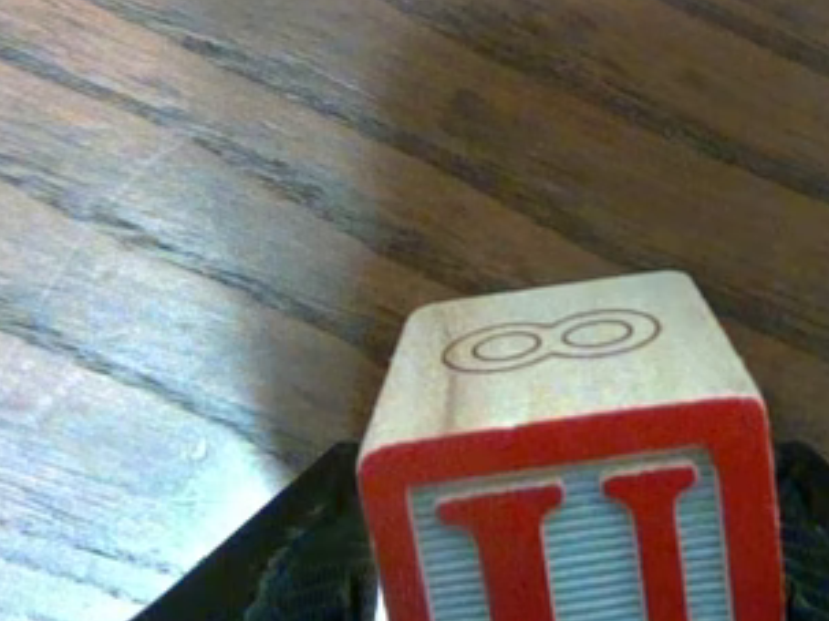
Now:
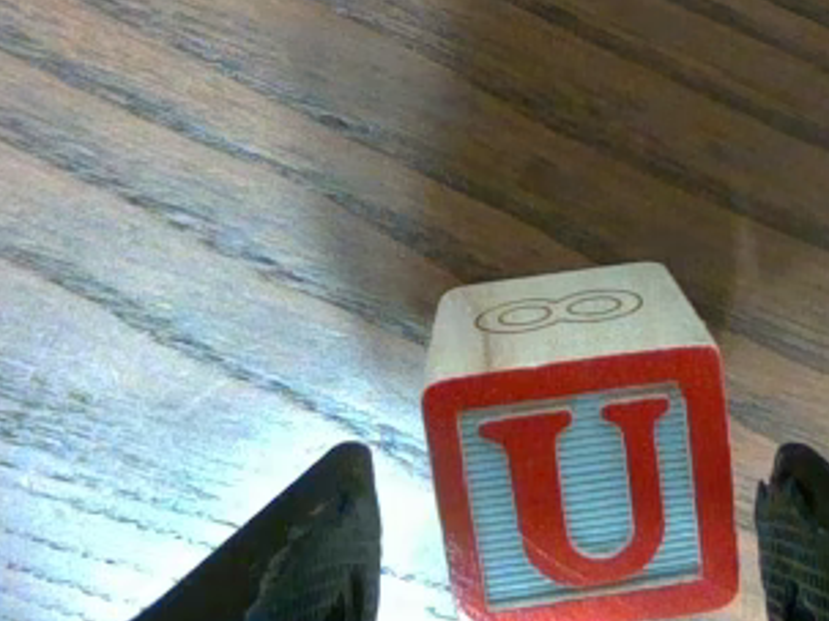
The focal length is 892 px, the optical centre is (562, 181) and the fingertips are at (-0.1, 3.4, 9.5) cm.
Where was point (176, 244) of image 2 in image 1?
[10, 204]
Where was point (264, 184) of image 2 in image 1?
[116, 127]
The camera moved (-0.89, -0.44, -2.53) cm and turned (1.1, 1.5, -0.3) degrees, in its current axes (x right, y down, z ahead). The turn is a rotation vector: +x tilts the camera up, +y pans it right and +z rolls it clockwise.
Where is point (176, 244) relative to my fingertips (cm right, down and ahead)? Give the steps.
In image 1: (10, 204)
Lens distortion: small
Without the rotation = (10, 204) rotated by (-1.1, -1.5, 0.3) degrees = (-23, 219)
Parallax in x = -23 - 176 = -199 px
Pixels from centre = -23 - 562 = -585 px
Depth = (focal length × move right - pixels from centre × move ahead) / parallax = (892 × (-0.89) - (-585) × (-2.53)) / (-199) = (-793.88 - 1480.05) / (-199) = -2273.93 / (-199) = 11.4 cm
Right of the camera = (x - centre x) × depth / focal length = (176 - 562) × 11.4 / 892 = -4.9 cm
Down from the camera = (y - centre y) × depth / focal length = (244 - 181) × 11.4 / 892 = 0.8 cm
Offset = (right, down, depth) - fingertips = (-4.9, 0.8, 11.4) - (-0.1, 3.4, 9.5) = (-4.8, -2.6, 1.9) cm
If I closed now, would that point be between the fingertips? no
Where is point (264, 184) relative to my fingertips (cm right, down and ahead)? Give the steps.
In image 1: (116, 127)
Lens distortion: small
Without the rotation = (116, 127) rotated by (-1.1, -1.5, 0.3) degrees = (87, 141)
Parallax in x = 87 - 264 = -177 px
Pixels from centre = 87 - 562 = -475 px
Depth = (focal length × move right - pixels from centre × move ahead) / parallax = (892 × (-0.89) - (-475) × (-2.53)) / (-177) = (-793.88 - 1201.75) / (-177) = -1995.63 / (-177) = 11.3 cm
Right of the camera = (x - centre x) × depth / focal length = (264 - 562) × 11.3 / 892 = -3.8 cm
Down from the camera = (y - centre y) × depth / focal length = (184 - 181) × 11.3 / 892 = 0.0 cm
Offset = (right, down, depth) - fingertips = (-3.8, 0.0, 11.3) - (-0.1, 3.4, 9.5) = (-3.7, -3.4, 1.8) cm
If I closed now, would that point be between the fingertips? no
